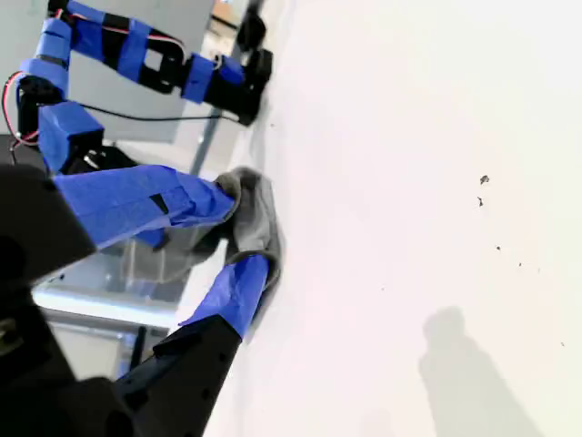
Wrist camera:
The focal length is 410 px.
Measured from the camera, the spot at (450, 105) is 18 centimetres away.
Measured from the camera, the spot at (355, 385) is 19 centimetres away.
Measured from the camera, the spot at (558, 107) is 13 centimetres away.
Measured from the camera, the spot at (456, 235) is 16 centimetres away.
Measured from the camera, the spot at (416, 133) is 20 centimetres away.
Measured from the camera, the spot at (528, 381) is 11 centimetres away.
